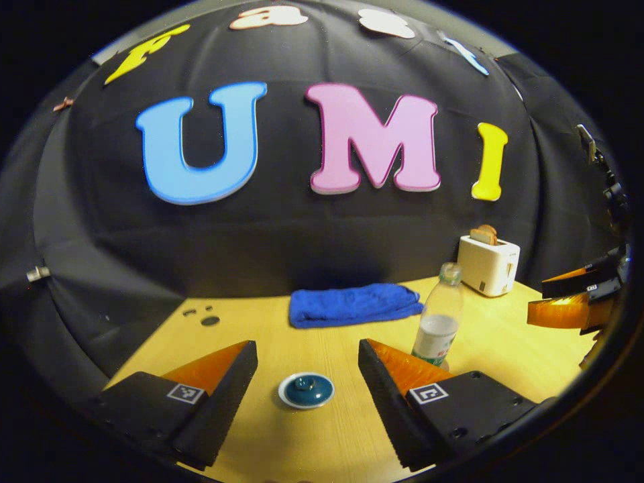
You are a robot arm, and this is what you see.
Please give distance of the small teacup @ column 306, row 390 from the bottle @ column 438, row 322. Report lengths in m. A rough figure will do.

Just about 0.20 m.

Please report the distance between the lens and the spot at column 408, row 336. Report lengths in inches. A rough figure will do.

The spot at column 408, row 336 sits about 16 in away.

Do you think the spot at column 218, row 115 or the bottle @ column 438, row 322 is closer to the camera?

It's the bottle @ column 438, row 322.

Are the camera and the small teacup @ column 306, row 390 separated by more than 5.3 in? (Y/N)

Y

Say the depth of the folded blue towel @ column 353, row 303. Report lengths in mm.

Looks like 519 mm.

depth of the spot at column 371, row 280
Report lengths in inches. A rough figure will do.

Roughly 24 in.

